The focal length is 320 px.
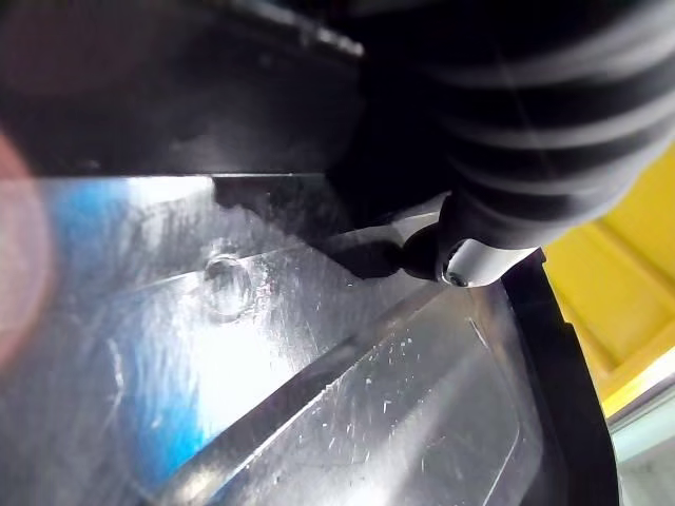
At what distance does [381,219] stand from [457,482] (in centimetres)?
9.6

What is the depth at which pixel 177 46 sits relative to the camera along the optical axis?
5.3 centimetres

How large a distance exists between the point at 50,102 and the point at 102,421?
0.185ft

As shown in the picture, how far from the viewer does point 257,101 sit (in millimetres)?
64

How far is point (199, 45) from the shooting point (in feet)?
0.175

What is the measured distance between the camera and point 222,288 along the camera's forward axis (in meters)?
0.077

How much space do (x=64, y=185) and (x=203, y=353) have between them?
0.043m

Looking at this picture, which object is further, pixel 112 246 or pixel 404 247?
pixel 404 247

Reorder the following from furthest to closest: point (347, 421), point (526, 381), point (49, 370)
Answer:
point (526, 381) → point (347, 421) → point (49, 370)

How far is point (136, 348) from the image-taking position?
0.065 metres

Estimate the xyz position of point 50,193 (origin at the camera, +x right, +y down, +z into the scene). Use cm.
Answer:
(-5.5, -1.3, 5.9)

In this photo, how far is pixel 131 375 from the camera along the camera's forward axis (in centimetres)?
6.3

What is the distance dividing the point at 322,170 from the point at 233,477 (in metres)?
0.077

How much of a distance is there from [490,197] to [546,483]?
0.164 m

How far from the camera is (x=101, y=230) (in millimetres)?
64

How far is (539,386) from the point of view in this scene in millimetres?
175

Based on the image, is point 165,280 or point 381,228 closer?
point 165,280

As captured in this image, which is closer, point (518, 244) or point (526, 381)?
point (518, 244)

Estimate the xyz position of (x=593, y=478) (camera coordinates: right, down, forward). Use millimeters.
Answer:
(126, 109, 160)

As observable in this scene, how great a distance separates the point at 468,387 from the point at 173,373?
0.369 ft

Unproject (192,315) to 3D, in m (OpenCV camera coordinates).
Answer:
(-0.034, 0.012, 0.072)

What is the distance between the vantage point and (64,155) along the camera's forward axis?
6.0 cm

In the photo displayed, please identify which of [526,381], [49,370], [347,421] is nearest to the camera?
[49,370]
